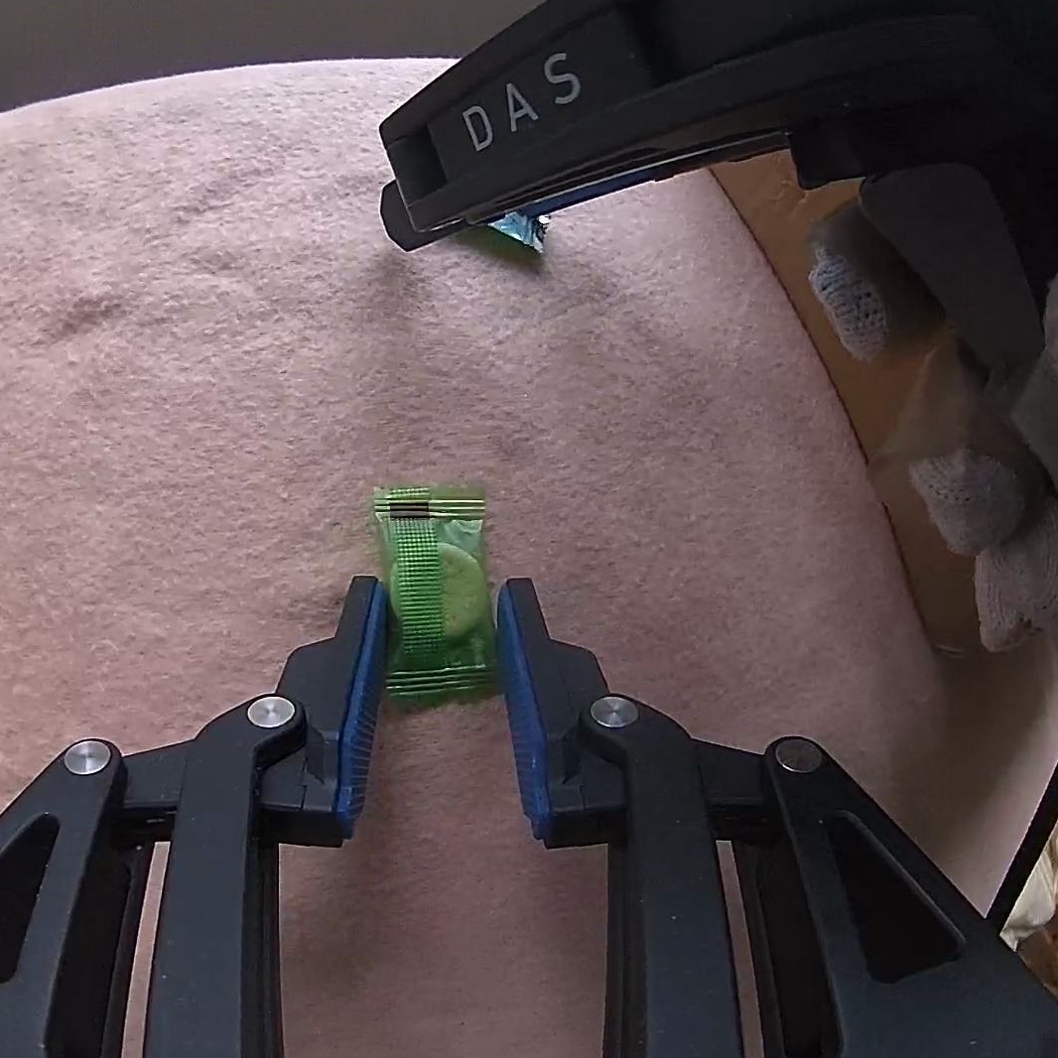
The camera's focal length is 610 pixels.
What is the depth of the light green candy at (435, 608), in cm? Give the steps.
Actual size ≈ 4.7 cm
Opposite edges: (427, 486), (442, 700)
Size in the image = √((442 - 427)² + (700 - 486)²) = 215 px
Depth = focal length × actual size / size in the image = 610 × 4.7 / 215 = 13.3 cm
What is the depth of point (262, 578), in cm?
12.2
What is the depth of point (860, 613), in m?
0.15
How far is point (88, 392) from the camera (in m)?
0.13
